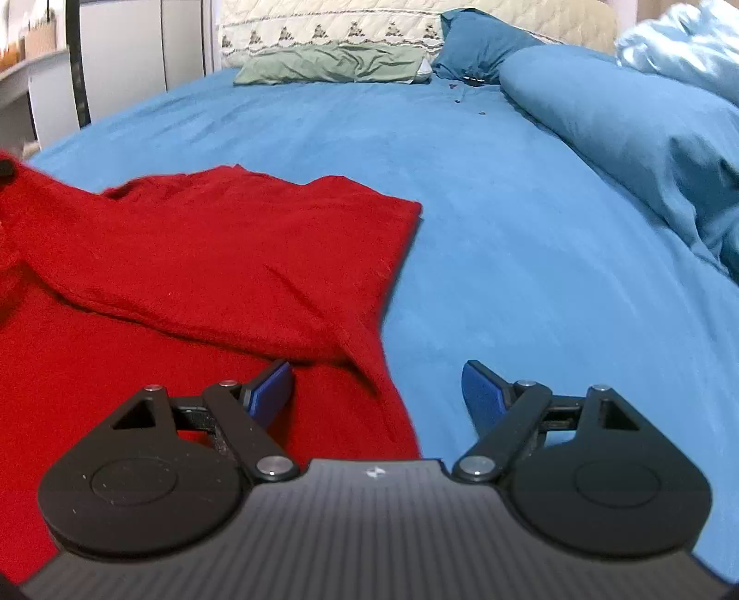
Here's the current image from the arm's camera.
How far away from the viewer does point x=645, y=369 sit? (in centimeters) Number only.
17.6
Point to a red knitted sweater, then give the depth in centimeters.
x=194, y=258, 21.4 cm
Estimate how far from the lens the green pillow is. (in centimeters) Number only.
89.8
What's the distance between point x=633, y=117 and the dark blue pillow at x=480, y=41? (in centimeters) Number only.
96.5
